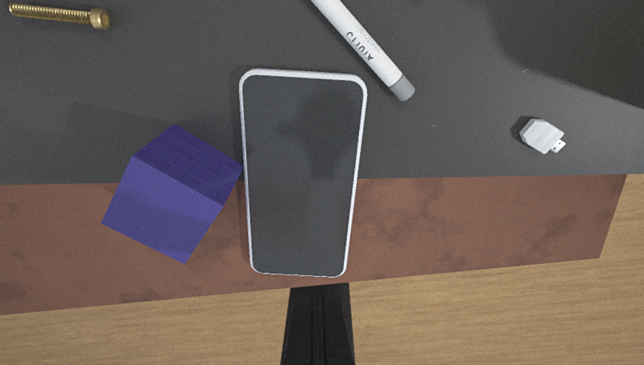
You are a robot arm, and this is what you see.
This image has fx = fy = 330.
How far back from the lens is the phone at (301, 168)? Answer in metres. 0.194 metres.
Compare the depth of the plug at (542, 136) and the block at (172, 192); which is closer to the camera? The block.
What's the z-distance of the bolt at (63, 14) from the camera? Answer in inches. 6.2 inches.
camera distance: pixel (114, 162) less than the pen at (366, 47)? No.
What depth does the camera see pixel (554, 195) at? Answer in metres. 0.210 metres.
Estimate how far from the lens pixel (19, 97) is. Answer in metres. 0.184 metres.
